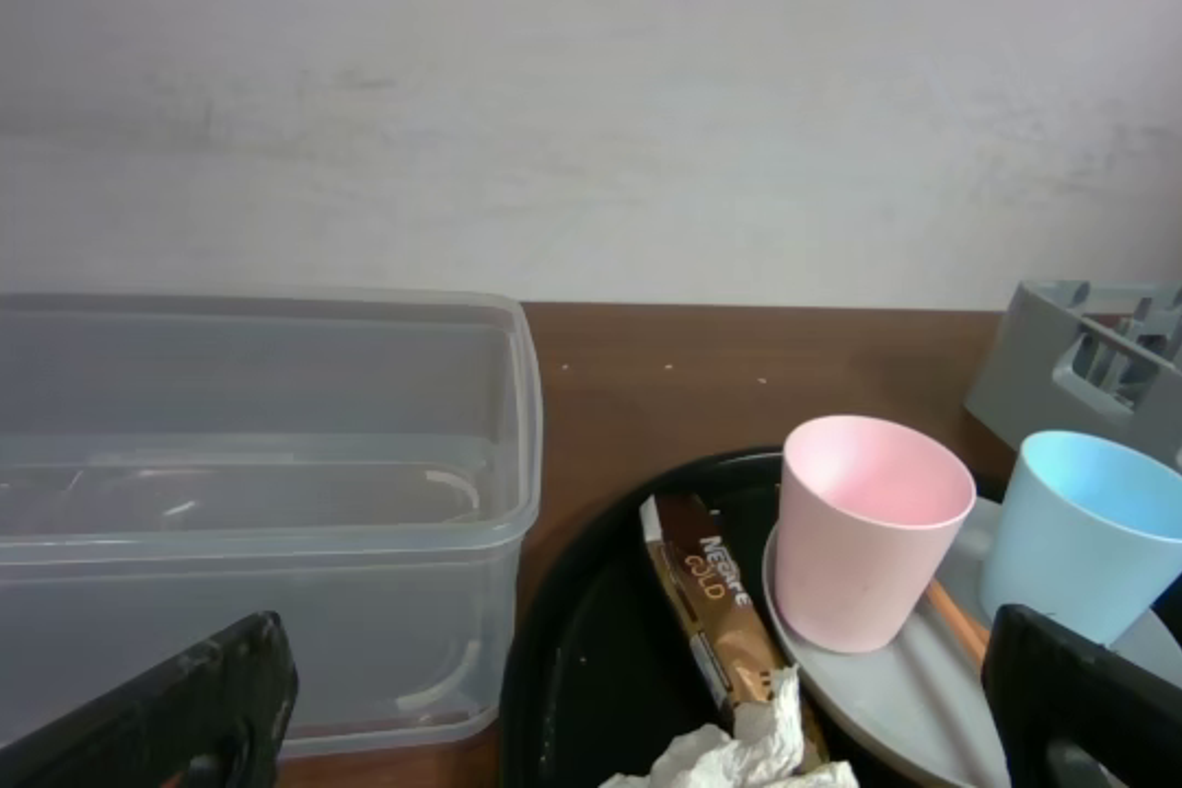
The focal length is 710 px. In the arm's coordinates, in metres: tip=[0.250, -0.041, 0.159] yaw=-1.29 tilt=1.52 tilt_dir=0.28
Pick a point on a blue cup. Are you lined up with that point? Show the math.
Blue cup: pixel (1113, 554)
Where the gripper would land if it went straight down: below the image
Error right in the image ~ 0.198 m
Error up in the image ~ 0.147 m
Image right, in the arm's axes = (cos(yaw), sin(yaw)) = (cos(-1.29), sin(-1.29)) = (0.277, -0.961)
Image up, in the arm's axes = (-sin(yaw), cos(yaw)) = (0.961, 0.277)
Move = error right * image right + error up * image up = 0.198 * (0.277, -0.961) + 0.147 * (0.961, 0.277) = (0.196, -0.150) m
Target = tip + move = (0.250, -0.041) + (0.196, -0.150) = (0.446, -0.191) m
Distance to move = sqrt(0.196**2 + (-0.150)**2) = 0.247 m
Lined up (within 0.02 m)? 0.247 >= 0.02, so no
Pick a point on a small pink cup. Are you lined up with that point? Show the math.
Small pink cup: pixel (878, 484)
Where the gripper would land if it went straight down: below the image
Error right in the image ~ 0.120 m
Error up in the image ~ 0.197 m
Image right, in the arm's axes = (cos(yaw), sin(yaw)) = (cos(-1.29), sin(-1.29)) = (0.277, -0.961)
Image up, in the arm's axes = (-sin(yaw), cos(yaw)) = (0.961, 0.277)
Move = error right * image right + error up * image up = 0.120 * (0.277, -0.961) + 0.197 * (0.961, 0.277) = (0.223, -0.061) m
Target = tip + move = (0.250, -0.041) + (0.223, -0.061) = (0.473, -0.102) m
Distance to move = sqrt(0.223**2 + (-0.061)**2) = 0.231 m
Lined up (within 0.02 m)? 0.231 >= 0.02, so no
